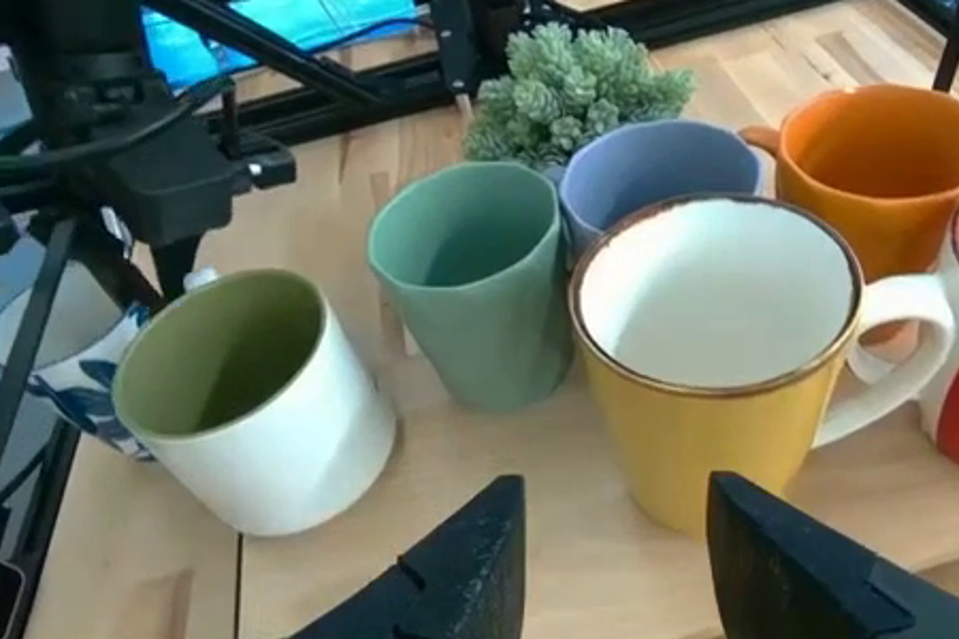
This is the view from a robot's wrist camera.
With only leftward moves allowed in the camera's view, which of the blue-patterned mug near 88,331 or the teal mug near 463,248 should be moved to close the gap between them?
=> the teal mug
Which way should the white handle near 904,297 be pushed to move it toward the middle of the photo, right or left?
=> left
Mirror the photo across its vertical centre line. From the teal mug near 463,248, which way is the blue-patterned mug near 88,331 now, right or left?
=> right
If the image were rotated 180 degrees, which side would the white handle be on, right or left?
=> left
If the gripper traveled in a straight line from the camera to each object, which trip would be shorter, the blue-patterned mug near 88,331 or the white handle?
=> the white handle
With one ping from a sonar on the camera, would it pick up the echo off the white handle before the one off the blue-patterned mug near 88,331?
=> yes
